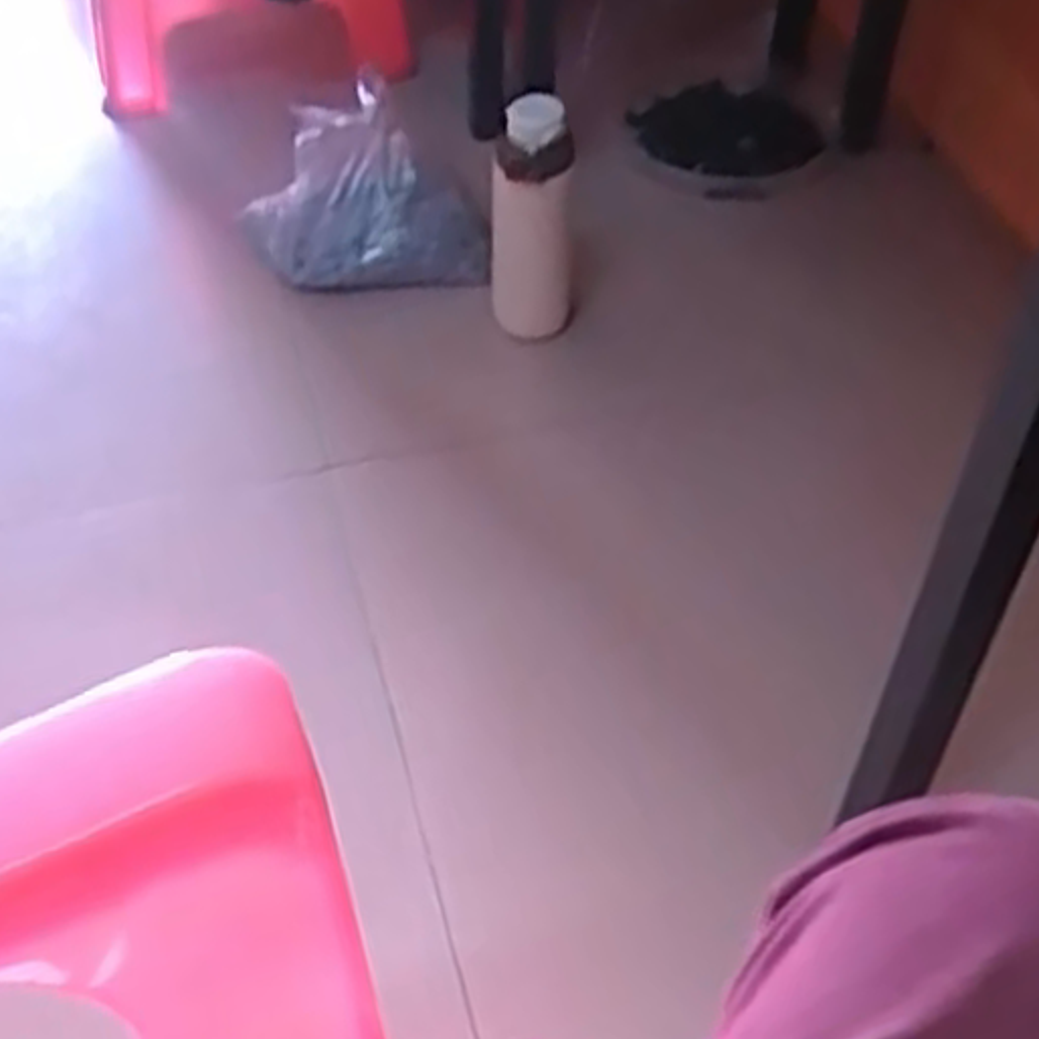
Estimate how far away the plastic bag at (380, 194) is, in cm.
130.7
